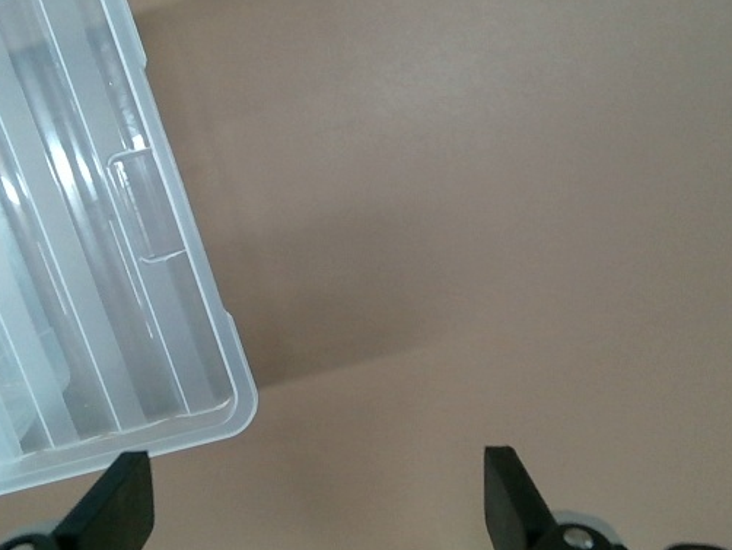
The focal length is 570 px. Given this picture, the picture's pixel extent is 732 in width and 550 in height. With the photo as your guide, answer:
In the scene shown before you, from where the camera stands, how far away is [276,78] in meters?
0.568

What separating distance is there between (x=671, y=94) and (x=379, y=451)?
495 mm

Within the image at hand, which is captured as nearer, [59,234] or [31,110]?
[31,110]

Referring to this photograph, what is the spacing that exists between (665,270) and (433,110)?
11.94 inches

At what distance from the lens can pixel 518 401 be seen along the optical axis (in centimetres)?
64.4

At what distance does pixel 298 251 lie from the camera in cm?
60.8

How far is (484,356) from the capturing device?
632 mm

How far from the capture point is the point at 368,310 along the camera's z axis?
0.621 m

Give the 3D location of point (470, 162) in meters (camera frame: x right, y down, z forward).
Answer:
(0.108, -0.117, 0.585)

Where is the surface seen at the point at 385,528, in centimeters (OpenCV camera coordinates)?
(2.3, 30.1, 68.1)

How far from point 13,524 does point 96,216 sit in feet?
1.324

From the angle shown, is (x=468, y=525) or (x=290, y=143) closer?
(x=290, y=143)

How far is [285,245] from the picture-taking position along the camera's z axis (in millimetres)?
607

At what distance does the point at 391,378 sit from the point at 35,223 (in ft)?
1.374

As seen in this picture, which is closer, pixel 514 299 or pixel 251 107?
pixel 251 107

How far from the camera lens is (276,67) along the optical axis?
1.857 feet

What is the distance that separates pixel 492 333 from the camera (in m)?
0.626
